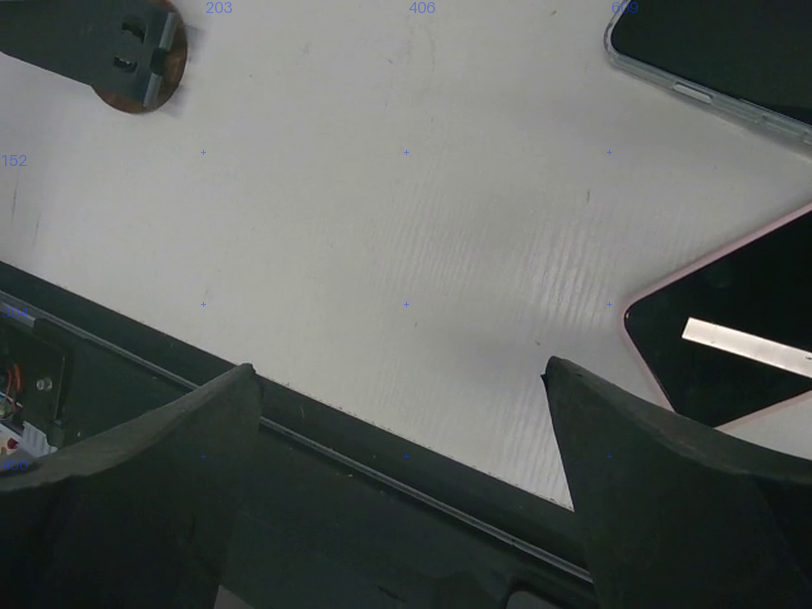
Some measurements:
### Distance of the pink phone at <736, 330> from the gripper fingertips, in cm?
Roughly 16.7 cm

